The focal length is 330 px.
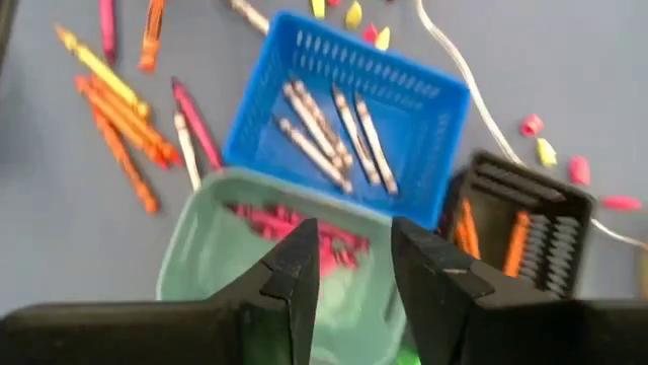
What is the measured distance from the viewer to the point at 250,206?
0.842 feet

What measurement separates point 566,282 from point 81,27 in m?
0.425

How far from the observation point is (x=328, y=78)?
28.1cm

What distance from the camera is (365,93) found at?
287mm

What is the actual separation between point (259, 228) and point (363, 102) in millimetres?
136

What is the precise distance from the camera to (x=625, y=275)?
0.324 m

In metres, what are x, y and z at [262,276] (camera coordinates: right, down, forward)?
(-0.013, 0.019, 0.068)

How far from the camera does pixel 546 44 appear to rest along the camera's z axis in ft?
1.079

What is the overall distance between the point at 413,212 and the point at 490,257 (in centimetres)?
10.7

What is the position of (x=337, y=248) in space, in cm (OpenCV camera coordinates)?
(1.1, 5.3, 26.7)

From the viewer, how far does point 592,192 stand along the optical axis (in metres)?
0.325

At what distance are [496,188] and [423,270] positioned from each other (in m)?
0.244

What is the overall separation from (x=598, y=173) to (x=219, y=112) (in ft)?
1.206

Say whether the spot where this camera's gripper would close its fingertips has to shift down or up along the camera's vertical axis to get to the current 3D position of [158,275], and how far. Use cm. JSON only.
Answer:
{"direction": "down", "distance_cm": 5.2}

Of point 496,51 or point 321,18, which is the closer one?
point 321,18

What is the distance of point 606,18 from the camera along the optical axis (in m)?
0.344

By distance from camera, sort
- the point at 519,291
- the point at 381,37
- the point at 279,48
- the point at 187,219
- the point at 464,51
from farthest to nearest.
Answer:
the point at 464,51 → the point at 381,37 → the point at 279,48 → the point at 187,219 → the point at 519,291

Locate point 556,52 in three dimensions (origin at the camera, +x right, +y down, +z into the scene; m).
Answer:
(0.233, -0.131, 0.330)

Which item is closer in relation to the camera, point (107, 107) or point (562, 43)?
point (107, 107)

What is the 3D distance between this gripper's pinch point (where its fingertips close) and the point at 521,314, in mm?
65

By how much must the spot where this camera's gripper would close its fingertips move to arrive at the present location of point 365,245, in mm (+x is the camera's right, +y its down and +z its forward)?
(23, 34, 164)

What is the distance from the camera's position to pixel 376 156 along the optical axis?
0.278 metres

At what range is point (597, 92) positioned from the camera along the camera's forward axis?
335mm

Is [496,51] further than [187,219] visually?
Yes

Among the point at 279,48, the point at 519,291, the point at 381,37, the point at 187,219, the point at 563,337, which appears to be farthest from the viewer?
the point at 381,37

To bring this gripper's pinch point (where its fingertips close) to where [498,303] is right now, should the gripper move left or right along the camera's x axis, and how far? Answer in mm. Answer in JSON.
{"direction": "right", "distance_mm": 20}

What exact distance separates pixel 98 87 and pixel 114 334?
27.1 centimetres
